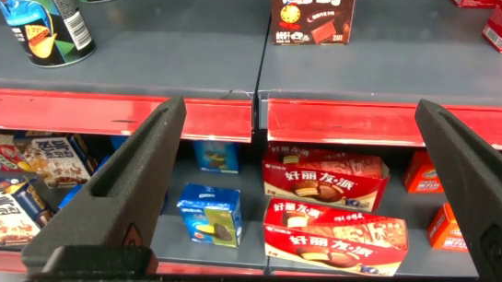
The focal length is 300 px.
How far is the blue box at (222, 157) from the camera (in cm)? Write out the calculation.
True span ≈ 9.5 cm
Edges: (196, 157), (238, 157)
Apparent span = 238 − 196 = 42 px
Depth = focal length × true span / apparent span = 300 × 9.5 / 42 = 67.9 cm
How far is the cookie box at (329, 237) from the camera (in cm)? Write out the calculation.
True span ≈ 22.4 cm
Edges: (265, 226), (406, 251)
Apparent span = √((406 − 265)² + (251 − 226)²) = 143 px
Depth = focal length × true span / apparent span = 300 × 22.4 / 143 = 47.0 cm
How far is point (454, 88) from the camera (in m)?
0.28
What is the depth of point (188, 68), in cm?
30.3
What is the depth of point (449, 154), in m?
0.10
